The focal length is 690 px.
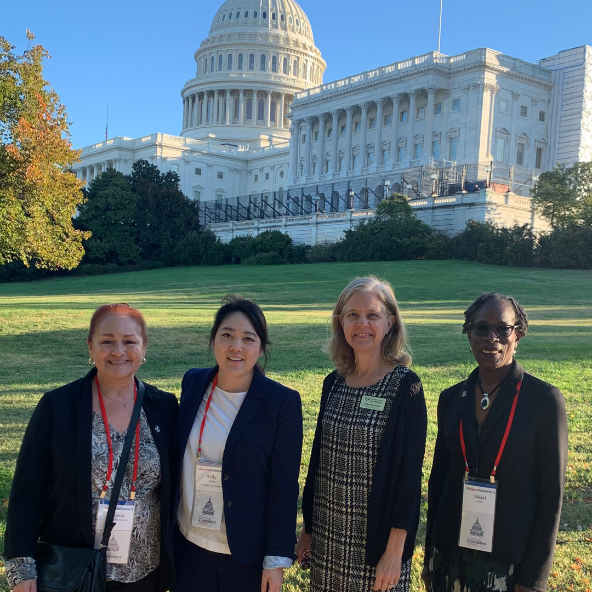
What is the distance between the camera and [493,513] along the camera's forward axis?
334 cm

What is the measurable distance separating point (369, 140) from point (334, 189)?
6.43 metres

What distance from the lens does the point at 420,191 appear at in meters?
53.5

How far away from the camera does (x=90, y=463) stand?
130 inches

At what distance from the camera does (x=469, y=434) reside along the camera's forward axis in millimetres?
3457

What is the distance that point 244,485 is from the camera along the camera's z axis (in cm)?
343

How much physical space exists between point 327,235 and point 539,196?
1396 centimetres

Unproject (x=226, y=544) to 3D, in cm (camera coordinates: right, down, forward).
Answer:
(-35, 123, 344)

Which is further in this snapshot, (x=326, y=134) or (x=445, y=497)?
(x=326, y=134)

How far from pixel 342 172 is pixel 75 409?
217 feet

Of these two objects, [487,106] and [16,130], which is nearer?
[16,130]

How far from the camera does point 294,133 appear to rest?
3009 inches

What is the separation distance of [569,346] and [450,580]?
12091 mm

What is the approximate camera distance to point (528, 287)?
26734 mm

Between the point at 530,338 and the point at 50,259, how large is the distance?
11.7 metres

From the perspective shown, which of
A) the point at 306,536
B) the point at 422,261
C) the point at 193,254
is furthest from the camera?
the point at 193,254

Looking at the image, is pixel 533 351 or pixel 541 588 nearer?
pixel 541 588

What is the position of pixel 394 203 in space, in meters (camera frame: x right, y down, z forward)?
(6.13, -5.76, 42.97)

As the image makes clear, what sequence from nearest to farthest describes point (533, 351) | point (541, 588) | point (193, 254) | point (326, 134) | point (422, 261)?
point (541, 588), point (533, 351), point (422, 261), point (193, 254), point (326, 134)

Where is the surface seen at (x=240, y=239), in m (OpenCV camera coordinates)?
(-4.00, -4.12, 50.31)

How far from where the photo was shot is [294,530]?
3.53 meters

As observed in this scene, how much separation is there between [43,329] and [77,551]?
14943 mm

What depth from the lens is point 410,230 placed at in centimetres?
4069
